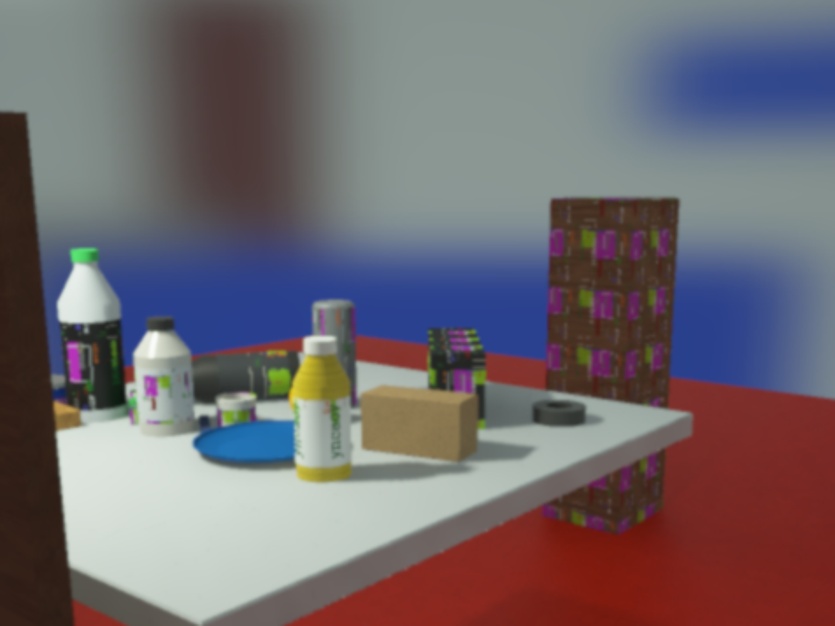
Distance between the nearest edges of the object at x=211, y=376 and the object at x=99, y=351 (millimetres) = 44 mm
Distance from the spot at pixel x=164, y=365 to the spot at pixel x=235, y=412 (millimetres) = 97 mm
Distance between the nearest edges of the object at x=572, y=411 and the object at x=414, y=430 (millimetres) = 139 mm
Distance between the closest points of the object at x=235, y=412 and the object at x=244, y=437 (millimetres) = 14 mm
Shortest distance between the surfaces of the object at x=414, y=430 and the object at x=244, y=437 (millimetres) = 20 mm
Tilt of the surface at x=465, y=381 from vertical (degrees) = 0 degrees
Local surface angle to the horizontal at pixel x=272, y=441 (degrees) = 1 degree
